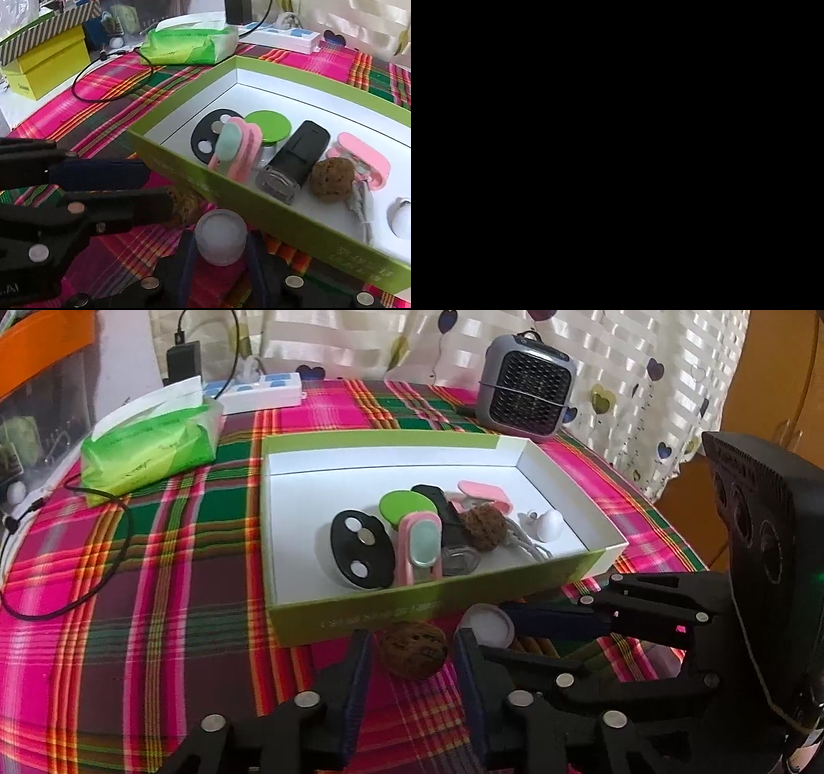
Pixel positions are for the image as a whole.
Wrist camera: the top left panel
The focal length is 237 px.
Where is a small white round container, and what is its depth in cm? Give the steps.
Position in the image: (220, 235)
Edge pixels: (216, 266), (224, 209)
Span in the image = √((224 − 216)² + (266 − 209)²) = 58 px
Real span ≈ 3.0 cm
Depth = focal length × real span / span in the image = 237 × 3.0 / 58 = 12.3 cm
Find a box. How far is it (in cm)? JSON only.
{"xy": [258, 218], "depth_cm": 12.7}
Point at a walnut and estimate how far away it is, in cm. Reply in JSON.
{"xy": [183, 207], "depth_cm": 12.9}
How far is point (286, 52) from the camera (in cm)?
32.4
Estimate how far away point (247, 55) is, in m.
0.32
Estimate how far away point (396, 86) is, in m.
0.26
